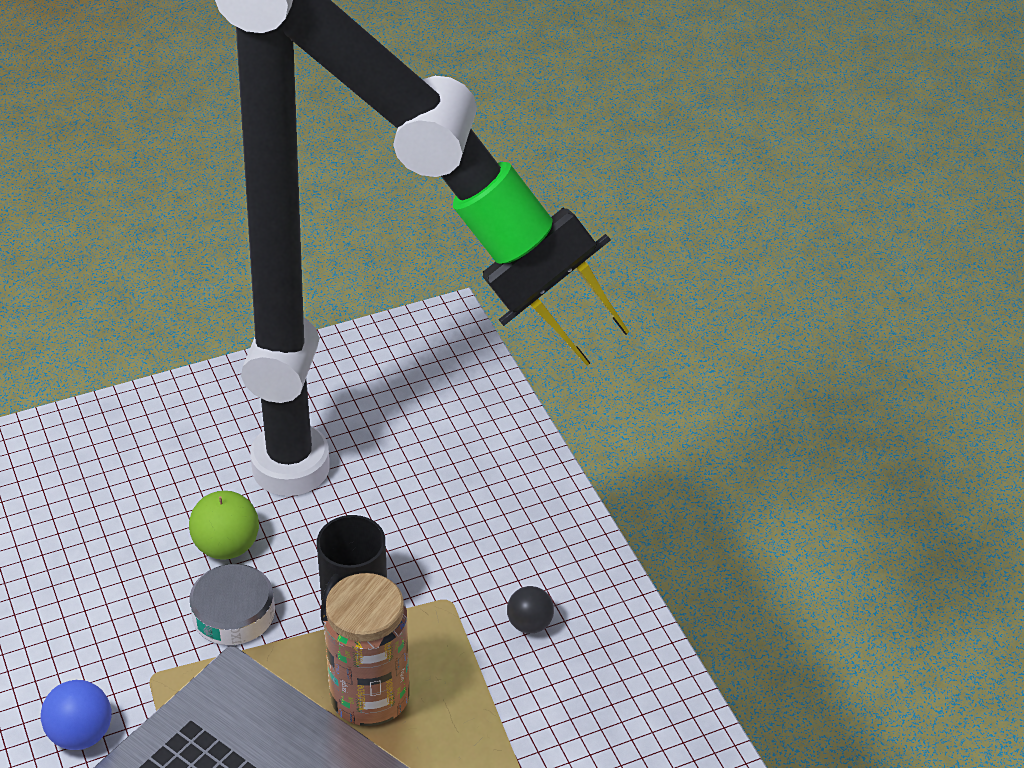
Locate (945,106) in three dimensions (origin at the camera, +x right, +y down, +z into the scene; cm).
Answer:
(89.9, -57.5, 391.0)

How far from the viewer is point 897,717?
2828mm

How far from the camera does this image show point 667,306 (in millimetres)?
3461

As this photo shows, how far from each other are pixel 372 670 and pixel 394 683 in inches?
1.60

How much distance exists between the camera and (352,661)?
1774mm

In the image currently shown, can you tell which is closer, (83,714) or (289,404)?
(83,714)

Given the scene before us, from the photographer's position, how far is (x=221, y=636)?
1.91 m

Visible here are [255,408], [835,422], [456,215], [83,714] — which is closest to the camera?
[83,714]

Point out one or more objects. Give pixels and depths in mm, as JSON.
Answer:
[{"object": "ball", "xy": [76, 714], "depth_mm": 1786}, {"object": "can", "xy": [232, 604], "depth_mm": 1914}]

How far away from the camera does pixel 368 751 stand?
1818 millimetres

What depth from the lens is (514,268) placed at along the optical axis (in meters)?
1.81

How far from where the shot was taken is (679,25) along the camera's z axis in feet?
13.45

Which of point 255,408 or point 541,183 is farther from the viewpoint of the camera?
point 541,183

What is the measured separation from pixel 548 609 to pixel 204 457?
17.68 inches

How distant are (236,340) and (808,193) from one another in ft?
3.81

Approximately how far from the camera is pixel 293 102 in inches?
68.05

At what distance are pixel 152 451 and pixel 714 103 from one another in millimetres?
2079

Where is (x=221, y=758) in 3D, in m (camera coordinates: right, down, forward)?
(-0.278, 0.359, 1.808)
